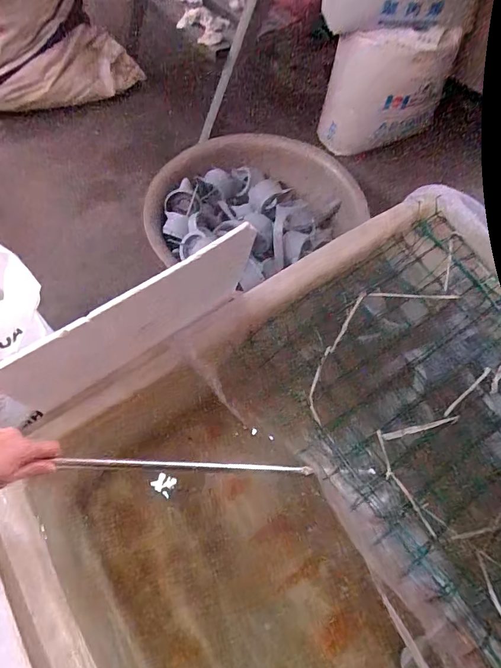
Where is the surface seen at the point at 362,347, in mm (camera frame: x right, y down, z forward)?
(226, 27, 869)

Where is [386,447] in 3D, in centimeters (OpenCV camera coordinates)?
(24.4, 20.4, 77.6)

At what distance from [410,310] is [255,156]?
0.620 metres

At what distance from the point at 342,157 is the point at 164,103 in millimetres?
603

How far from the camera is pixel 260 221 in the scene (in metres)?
1.059

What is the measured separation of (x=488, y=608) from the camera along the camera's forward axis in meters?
0.642

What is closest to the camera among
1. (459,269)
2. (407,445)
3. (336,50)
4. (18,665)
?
(18,665)

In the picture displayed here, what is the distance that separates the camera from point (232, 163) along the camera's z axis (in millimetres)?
1196

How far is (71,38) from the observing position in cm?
123.9

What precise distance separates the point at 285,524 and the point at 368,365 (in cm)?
34.8

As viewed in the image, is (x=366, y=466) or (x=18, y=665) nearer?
(x=18, y=665)

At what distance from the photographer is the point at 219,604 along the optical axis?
0.790 metres

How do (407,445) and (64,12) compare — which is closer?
(407,445)

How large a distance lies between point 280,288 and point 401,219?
0.331 m

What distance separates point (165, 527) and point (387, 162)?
1.255m

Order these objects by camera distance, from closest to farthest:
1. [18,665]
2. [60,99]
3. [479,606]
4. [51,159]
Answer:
[18,665] < [479,606] < [60,99] < [51,159]

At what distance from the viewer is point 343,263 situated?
91.0 cm

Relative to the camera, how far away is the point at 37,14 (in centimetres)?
117.2

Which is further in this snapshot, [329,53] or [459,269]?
[329,53]

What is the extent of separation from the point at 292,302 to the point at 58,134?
48.77 inches

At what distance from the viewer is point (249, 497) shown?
84.5cm

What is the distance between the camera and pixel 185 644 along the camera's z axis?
75.8 centimetres

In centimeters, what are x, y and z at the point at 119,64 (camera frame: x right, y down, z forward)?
(-39.7, -81.8, 131.2)
